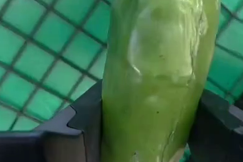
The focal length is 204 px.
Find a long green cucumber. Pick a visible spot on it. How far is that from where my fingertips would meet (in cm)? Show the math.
Where the fingertips would meet: at (148, 92), depth ~ 10.9 cm
Long green cucumber: at (157, 38), depth ~ 6.4 cm
Forward = object depth - fingertip depth = 6.4 - 10.9 = -4.5 cm
Right of the fingertips ~ -0.1 cm
Down from the fingertips ~ -2.5 cm
Straight-line distance = sqrt(forward**2 + right**2 + down**2) = sqrt((-4.5)**2 + (-0.1)**2 + (-2.5)**2) = 5.1 cm
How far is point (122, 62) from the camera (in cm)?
7.0
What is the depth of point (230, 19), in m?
0.175
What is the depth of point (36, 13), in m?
0.152
